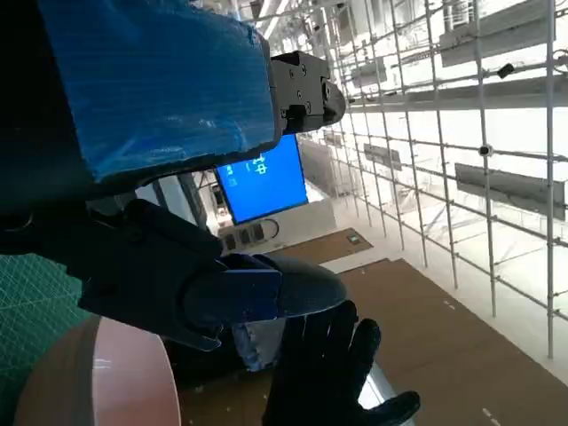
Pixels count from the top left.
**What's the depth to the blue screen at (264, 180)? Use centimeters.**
I'd estimate 143.4 centimeters.

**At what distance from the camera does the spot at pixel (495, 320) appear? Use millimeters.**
2745 millimeters.

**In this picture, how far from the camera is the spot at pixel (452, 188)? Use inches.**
Approximately 135.3 inches.

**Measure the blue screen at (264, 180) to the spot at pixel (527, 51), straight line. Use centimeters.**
It comes to 210.0 centimeters.

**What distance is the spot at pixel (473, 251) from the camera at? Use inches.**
131.9 inches from the camera.

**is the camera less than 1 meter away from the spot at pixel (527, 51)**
No.

